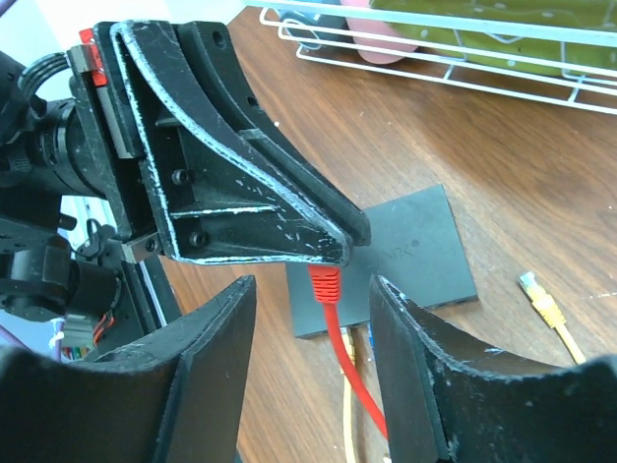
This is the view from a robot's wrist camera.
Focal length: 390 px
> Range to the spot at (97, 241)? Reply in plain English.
The spot at (97, 241) has a depth from the camera of 52.3 cm.
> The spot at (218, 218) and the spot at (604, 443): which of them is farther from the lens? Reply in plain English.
Of the spot at (218, 218) and the spot at (604, 443), the camera is farther from the spot at (218, 218).
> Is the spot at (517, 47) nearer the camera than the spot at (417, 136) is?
yes
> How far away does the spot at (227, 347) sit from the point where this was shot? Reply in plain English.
The distance from the camera to the spot at (227, 347) is 10.2 cm.
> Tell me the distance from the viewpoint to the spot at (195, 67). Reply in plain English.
The distance between the lens and the spot at (195, 67) is 17.1 cm.
